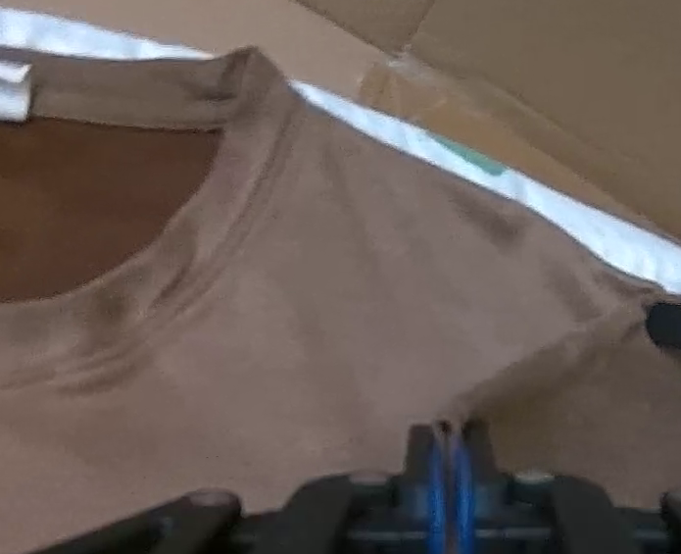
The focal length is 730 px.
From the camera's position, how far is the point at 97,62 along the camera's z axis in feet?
0.691

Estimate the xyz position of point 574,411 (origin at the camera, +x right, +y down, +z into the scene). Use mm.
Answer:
(77, 45, 231)

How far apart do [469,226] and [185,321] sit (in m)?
0.109

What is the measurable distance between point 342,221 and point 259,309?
0.041m

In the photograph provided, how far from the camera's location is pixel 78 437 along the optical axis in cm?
16.9

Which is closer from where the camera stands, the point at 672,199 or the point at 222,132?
the point at 222,132

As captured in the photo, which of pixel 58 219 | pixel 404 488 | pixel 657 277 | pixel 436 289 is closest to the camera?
pixel 404 488

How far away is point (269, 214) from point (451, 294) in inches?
2.57

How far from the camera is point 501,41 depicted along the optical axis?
30.6cm

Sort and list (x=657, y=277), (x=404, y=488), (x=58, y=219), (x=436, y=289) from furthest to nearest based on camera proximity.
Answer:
(x=657, y=277)
(x=436, y=289)
(x=58, y=219)
(x=404, y=488)

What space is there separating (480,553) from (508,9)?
0.839ft

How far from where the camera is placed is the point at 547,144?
33.5cm

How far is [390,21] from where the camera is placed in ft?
1.043

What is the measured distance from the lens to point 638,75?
292 mm

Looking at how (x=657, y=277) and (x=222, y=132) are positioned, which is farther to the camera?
(x=657, y=277)

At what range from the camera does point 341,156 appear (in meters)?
0.235

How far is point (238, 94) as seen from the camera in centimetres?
22.4

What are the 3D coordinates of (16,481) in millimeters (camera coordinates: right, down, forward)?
(-78, 48, 156)

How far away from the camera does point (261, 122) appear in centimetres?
22.2

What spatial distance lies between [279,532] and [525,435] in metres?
0.149

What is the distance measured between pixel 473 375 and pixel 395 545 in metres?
0.136

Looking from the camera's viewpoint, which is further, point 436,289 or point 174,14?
point 174,14

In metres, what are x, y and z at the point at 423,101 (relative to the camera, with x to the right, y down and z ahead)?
(0.037, -0.079, 0.323)
